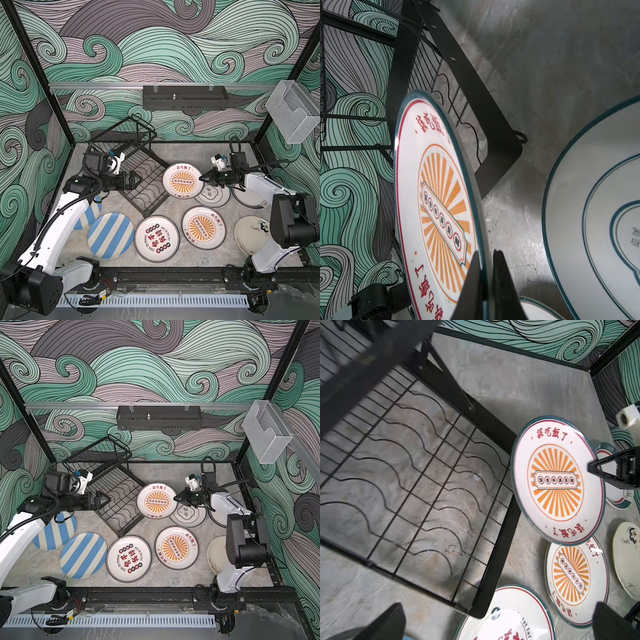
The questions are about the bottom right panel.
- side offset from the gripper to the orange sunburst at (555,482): Right: 0.092 m.
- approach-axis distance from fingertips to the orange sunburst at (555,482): 0.230 m.
